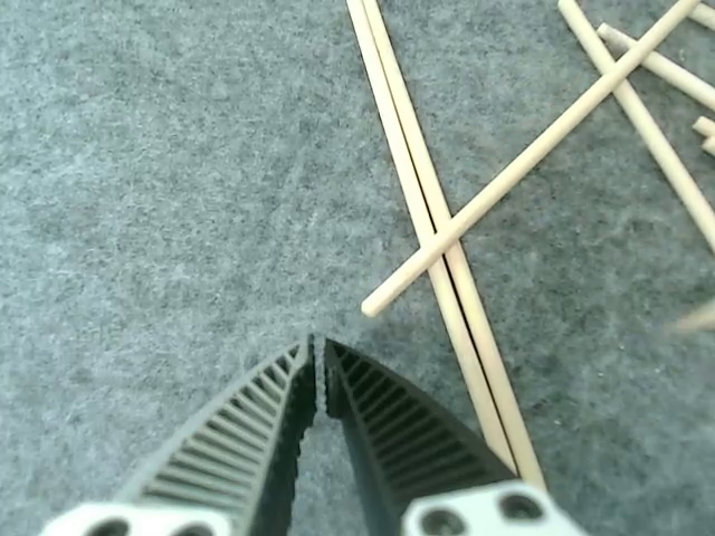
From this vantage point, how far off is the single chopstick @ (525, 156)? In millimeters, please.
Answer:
Roughly 166 millimeters
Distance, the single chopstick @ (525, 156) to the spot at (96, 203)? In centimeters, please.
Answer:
Roughly 14.0 centimeters
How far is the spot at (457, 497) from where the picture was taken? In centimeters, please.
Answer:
Roughly 7.3 centimeters
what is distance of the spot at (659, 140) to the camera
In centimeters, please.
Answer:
Roughly 16.8 centimeters
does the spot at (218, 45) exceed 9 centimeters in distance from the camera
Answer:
Yes
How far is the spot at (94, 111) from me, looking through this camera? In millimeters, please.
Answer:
Roughly 172 millimeters
